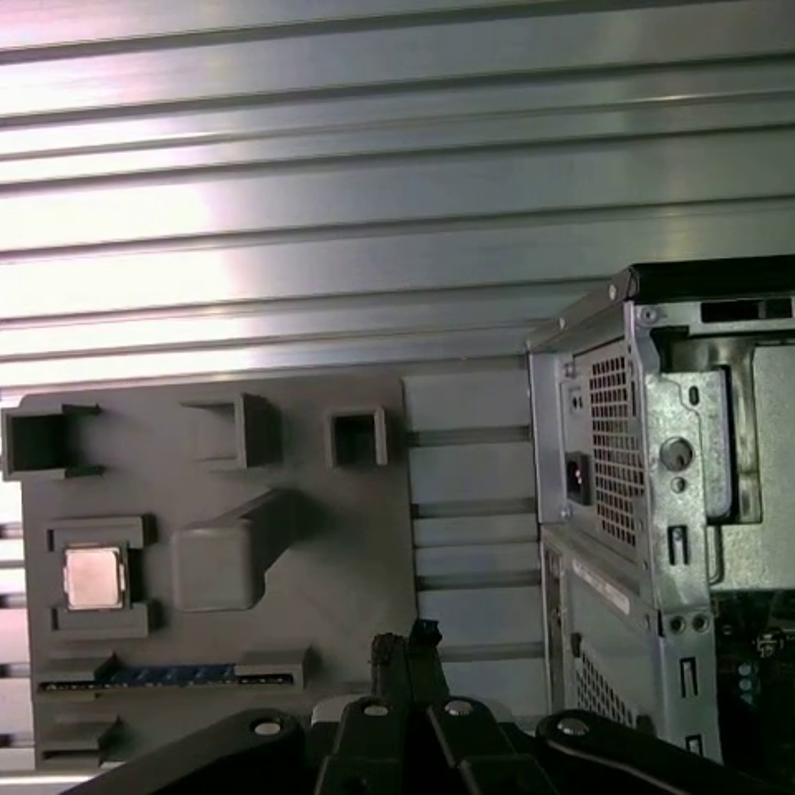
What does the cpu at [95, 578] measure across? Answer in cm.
3.4
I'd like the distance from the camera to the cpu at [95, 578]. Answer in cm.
35.5
